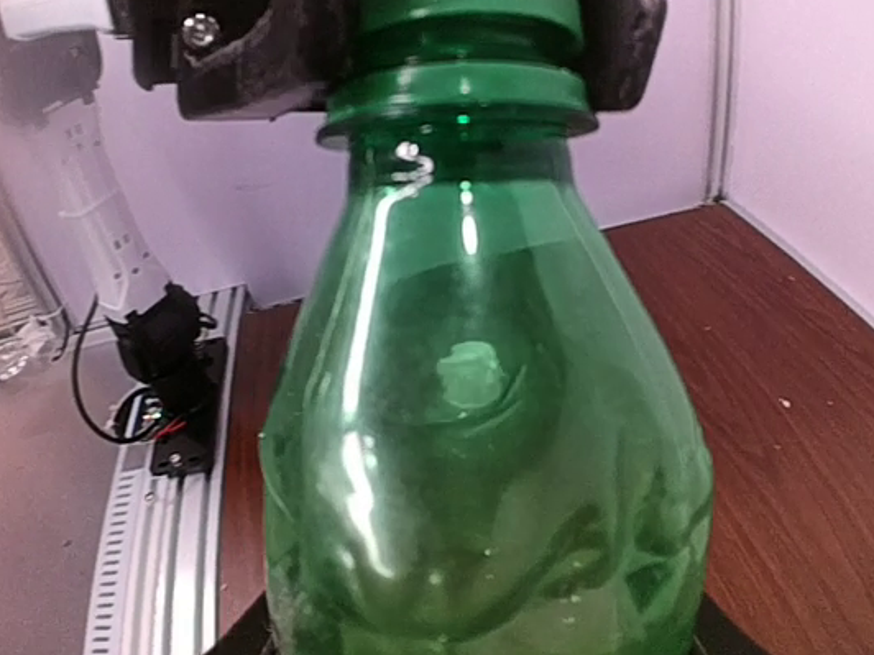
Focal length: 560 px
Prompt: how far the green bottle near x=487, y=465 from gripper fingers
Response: 5.5 centimetres.

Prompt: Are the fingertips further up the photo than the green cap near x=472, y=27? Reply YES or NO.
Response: NO.

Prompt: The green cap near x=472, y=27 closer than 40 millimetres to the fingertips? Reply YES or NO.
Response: NO

